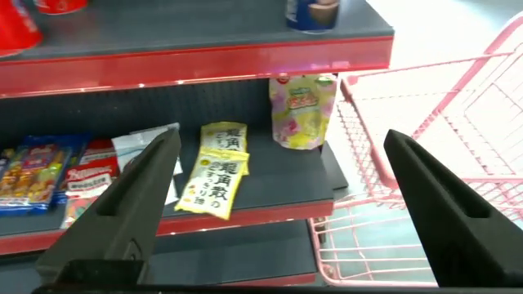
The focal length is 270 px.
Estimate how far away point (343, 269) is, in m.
0.976
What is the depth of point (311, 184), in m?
0.681
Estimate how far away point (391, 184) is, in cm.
45.5
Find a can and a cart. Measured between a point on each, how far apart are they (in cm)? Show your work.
Can: pixel (311, 15), depth ≈ 31.6 cm
Cart: pixel (449, 102), depth ≈ 74.5 cm
Difference across the image ≈ 45.9 cm
Depth difference = 74.5 - 31.6 = 42.9 cm
Straight-line distance = sqrt(difference across the image^2 + depth difference^2) = sqrt(45.9^2 + 42.9^2) = 62.8 cm
